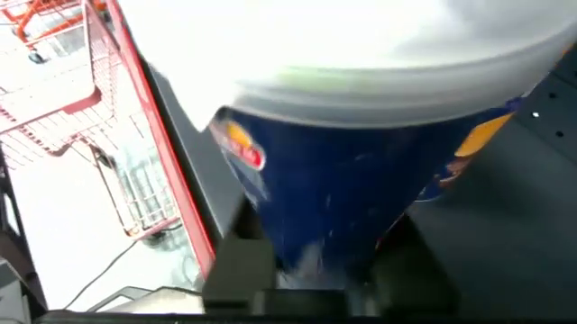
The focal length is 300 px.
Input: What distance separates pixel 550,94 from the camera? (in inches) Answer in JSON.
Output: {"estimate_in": 9.7}
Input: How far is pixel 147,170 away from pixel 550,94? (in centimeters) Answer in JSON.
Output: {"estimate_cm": 137.1}
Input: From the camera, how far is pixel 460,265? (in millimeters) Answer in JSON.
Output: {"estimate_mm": 208}
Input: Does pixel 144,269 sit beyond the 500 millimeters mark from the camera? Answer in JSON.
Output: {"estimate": true}
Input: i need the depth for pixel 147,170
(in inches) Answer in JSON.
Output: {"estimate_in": 52.1}
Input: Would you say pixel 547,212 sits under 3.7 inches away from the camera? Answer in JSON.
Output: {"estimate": false}
